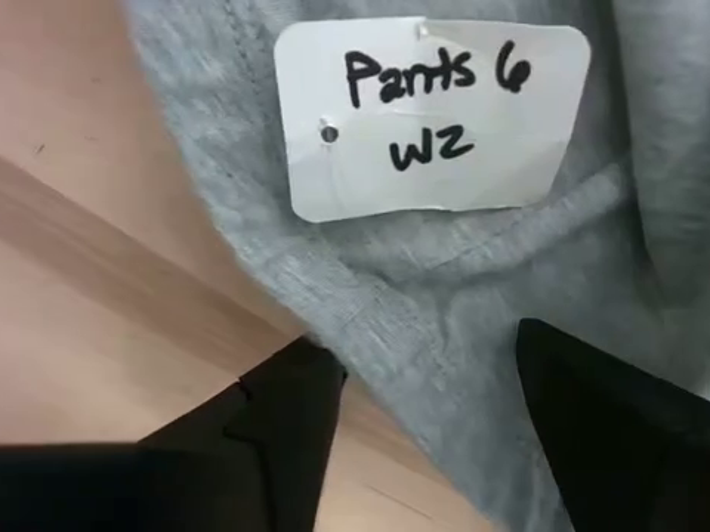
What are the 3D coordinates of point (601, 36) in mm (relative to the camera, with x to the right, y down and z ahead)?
(48, -45, 89)

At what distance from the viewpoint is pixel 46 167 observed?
10.9cm

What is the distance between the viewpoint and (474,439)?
4.49 inches

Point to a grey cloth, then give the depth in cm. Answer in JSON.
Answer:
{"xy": [518, 266], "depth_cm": 10.6}

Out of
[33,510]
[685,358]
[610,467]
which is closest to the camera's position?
[33,510]

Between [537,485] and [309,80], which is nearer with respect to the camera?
[309,80]

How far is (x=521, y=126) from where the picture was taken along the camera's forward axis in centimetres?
9.2

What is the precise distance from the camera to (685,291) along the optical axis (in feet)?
0.324

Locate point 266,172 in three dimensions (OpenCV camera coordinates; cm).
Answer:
(-1.8, -2.0, 10.2)

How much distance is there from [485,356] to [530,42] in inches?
2.66

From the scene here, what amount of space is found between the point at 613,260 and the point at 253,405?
8.4cm

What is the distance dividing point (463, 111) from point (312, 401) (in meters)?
0.060

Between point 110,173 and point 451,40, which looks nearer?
point 451,40

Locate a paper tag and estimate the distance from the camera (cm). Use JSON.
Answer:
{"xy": [429, 110], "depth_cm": 9.0}

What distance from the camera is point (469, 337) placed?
110mm

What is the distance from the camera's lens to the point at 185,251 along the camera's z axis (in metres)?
0.112

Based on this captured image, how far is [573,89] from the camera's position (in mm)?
88

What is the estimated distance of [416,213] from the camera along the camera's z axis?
0.338ft

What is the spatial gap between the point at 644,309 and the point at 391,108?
7.3 cm

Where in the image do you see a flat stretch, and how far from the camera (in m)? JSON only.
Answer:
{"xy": [434, 309], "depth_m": 0.109}
